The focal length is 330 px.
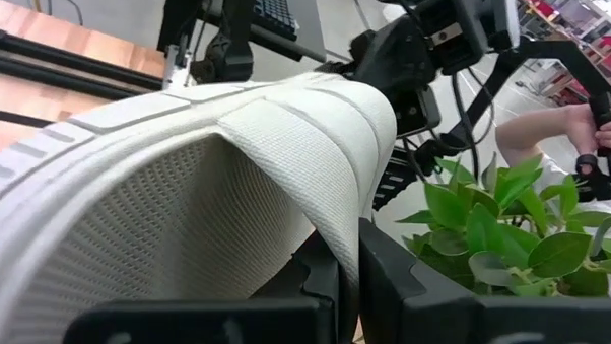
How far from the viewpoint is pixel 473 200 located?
0.181 metres

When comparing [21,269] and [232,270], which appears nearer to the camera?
[21,269]

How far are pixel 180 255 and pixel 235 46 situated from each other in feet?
1.654

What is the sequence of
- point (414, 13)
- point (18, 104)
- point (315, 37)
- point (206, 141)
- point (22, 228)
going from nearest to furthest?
point (22, 228) → point (206, 141) → point (414, 13) → point (18, 104) → point (315, 37)

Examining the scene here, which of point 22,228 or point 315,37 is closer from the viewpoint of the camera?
point 22,228

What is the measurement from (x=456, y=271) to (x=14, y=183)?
18.7cm

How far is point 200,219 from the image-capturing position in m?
0.115

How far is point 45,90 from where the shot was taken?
55.2 centimetres

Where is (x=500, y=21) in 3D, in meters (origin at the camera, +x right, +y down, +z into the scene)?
(0.183, -0.141, 0.301)

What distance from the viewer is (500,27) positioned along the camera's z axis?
0.988ft

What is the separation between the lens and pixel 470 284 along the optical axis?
0.171 metres

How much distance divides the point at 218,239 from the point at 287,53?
88.1 centimetres

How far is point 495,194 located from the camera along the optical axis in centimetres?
20.9

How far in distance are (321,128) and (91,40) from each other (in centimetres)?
75.4

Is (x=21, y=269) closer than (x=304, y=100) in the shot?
Yes

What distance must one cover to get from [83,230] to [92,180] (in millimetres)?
13

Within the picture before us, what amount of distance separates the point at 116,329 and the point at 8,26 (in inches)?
30.92

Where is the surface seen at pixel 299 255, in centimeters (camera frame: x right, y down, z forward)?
(-0.1, 1.9, 7.6)

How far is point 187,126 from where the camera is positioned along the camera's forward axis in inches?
3.62

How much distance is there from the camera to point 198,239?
0.391ft

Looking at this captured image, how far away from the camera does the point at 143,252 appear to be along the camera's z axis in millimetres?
101

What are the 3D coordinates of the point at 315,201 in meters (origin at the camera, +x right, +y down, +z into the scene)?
(0.002, 0.007, 0.080)

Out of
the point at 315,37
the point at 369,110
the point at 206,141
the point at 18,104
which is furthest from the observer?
the point at 315,37
